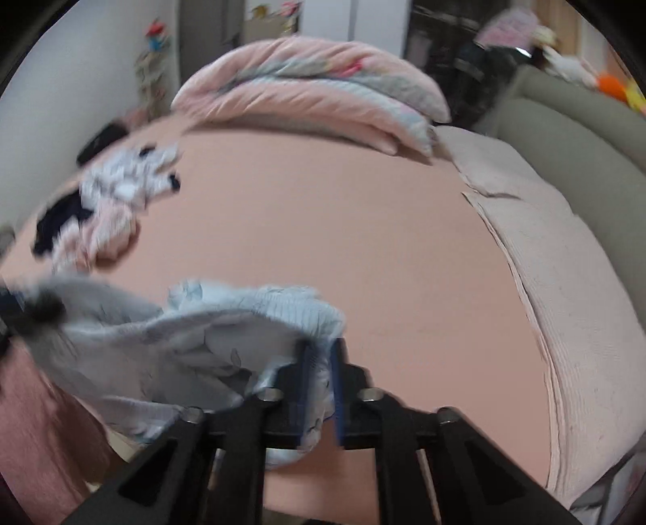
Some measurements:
i need the depth for point <395, 199>
In cm, please. A rough figure will do. Tell me briefly.

I'd say 50 centimeters.

State how much farther from the camera point <520, 343> is than point <508, 434>. In cm, please. A rough figure will do. Tell me briefly.

Estimated 8 centimeters.

Please tell me the depth of point <363, 411> as seen from the camera. In cm, please. A rough figure will do. Tell me briefly.

I'd say 7 centimeters.

